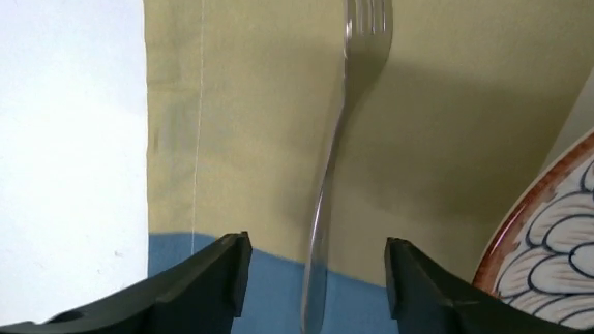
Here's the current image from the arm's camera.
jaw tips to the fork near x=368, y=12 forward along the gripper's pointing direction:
50 mm
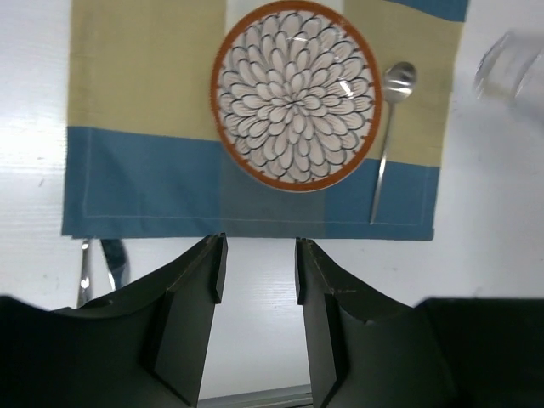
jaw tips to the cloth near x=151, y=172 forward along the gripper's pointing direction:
179 mm
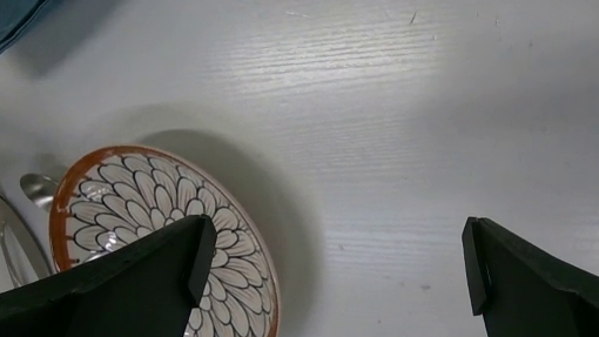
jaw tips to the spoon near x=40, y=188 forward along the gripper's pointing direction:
148 mm
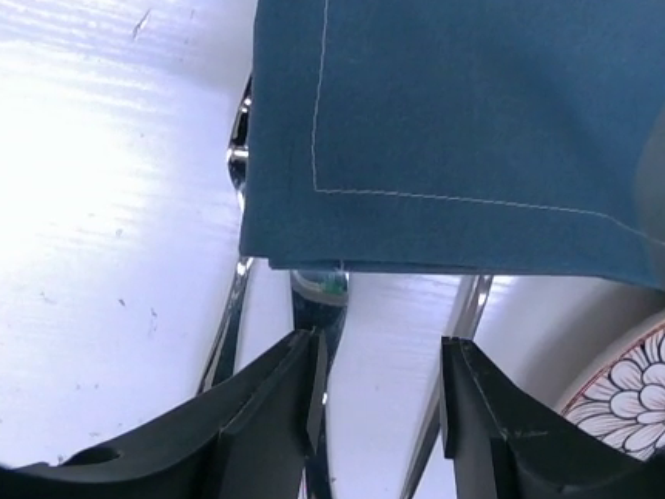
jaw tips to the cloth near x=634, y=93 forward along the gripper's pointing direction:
111 mm
